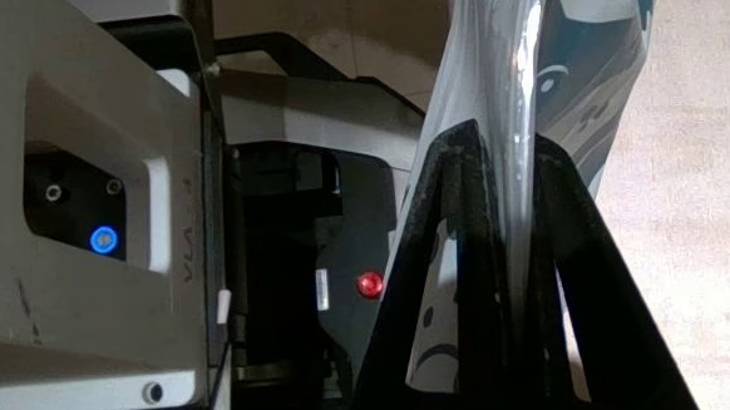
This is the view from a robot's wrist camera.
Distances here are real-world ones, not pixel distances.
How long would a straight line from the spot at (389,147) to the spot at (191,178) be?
approximately 0.384 meters
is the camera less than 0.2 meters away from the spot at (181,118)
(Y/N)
N
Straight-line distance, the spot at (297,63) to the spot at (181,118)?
approximately 0.447 meters
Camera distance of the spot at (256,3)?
approximately 1.178 meters
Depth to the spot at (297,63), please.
approximately 0.899 meters
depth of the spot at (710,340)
approximately 0.272 meters
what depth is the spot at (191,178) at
approximately 0.475 meters
